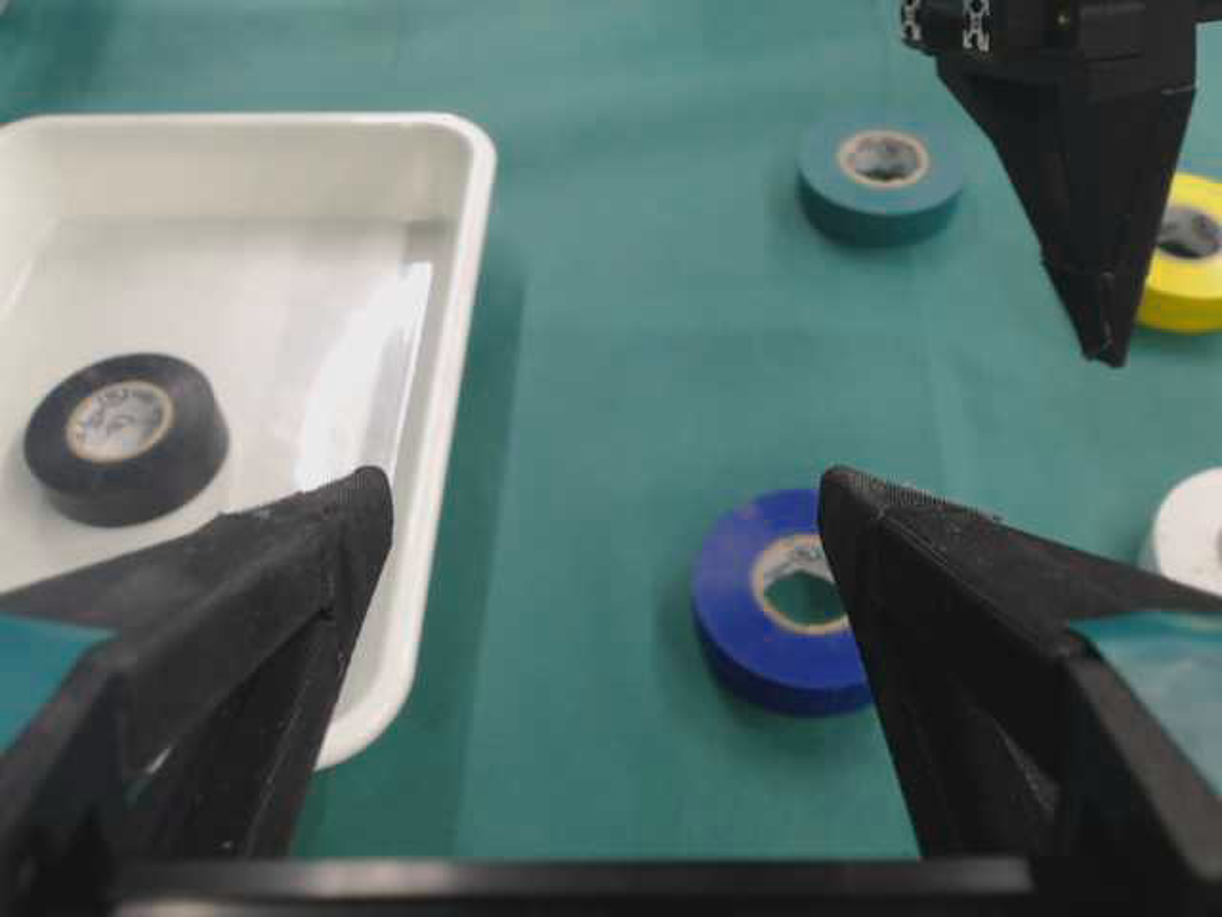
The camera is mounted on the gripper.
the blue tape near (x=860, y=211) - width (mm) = 68
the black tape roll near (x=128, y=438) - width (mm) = 64
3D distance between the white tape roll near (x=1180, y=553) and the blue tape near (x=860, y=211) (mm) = 190
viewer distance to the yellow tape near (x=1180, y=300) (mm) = 464
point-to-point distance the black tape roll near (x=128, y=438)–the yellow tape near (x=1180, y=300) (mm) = 398
